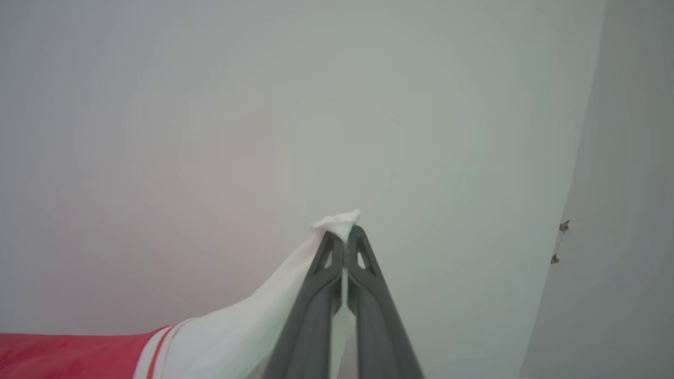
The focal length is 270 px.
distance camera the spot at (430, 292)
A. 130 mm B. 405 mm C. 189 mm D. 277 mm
D. 277 mm

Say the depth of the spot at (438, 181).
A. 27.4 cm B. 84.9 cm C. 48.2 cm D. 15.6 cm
A. 27.4 cm

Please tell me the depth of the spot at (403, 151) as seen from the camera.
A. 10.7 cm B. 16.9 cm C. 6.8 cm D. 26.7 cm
D. 26.7 cm

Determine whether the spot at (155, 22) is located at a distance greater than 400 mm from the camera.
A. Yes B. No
B. No

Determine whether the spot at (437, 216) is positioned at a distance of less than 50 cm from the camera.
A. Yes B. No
A. Yes

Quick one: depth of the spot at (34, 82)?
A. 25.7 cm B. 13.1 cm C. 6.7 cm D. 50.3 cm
A. 25.7 cm

